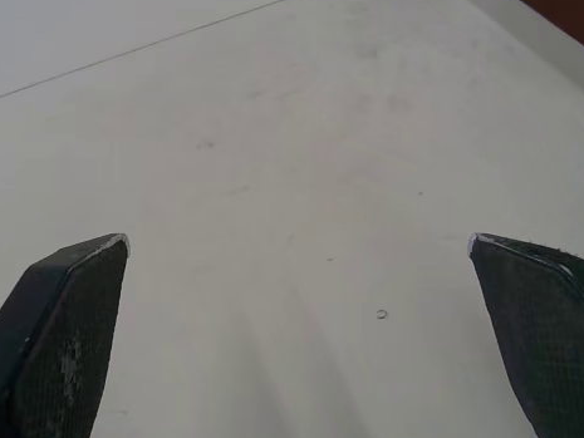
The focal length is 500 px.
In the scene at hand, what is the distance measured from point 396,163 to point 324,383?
9.6 cm

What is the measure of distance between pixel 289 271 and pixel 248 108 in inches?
3.76

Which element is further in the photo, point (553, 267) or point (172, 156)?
point (172, 156)

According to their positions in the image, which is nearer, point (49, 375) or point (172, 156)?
point (49, 375)

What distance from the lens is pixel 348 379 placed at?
0.155m

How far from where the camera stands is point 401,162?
207mm

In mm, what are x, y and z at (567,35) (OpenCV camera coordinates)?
(133, -89, 243)

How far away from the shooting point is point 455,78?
235mm

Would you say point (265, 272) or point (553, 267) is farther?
point (265, 272)

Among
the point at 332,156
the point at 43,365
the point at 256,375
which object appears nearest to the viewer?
the point at 43,365

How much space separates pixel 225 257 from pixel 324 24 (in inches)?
6.16

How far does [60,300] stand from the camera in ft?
0.215

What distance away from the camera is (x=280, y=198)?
202mm

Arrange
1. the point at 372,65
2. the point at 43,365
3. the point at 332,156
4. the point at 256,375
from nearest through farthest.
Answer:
the point at 43,365 → the point at 256,375 → the point at 332,156 → the point at 372,65

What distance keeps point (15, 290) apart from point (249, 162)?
15.5 centimetres

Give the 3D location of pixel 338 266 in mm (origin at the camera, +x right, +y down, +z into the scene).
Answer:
(16, 17, 179)

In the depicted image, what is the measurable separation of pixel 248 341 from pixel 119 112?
0.148 m

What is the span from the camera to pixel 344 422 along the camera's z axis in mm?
148

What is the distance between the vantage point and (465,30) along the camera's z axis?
0.255 m

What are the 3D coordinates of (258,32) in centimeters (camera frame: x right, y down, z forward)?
(-1.9, -10.7, 27.7)

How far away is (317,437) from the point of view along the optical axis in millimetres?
147

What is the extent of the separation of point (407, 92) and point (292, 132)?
58mm

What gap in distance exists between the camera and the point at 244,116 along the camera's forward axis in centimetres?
23.5
